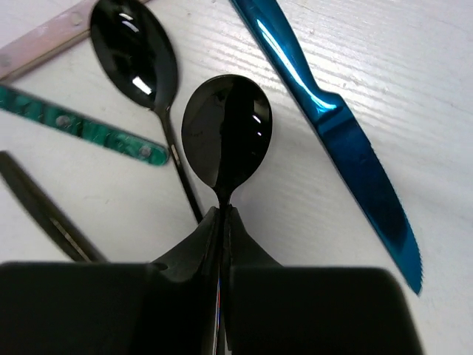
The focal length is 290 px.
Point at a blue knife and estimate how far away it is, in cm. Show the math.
Location: (329, 115)
Endpoints: (324, 146), (358, 125)
Apparent size = sqrt((358 - 324)**2 + (146 - 125)**2) = 40 px
Actual size ~ 1.9 cm
Distance = focal length * actual size / apparent size = 290 * 1.9 / 40 = 13.8 cm
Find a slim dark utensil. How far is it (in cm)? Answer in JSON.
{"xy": [45, 212], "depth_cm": 17.7}
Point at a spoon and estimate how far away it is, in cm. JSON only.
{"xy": [130, 41], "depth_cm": 13.5}
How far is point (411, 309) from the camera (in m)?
0.163
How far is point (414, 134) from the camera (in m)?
0.143
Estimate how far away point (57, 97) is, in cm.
16.1
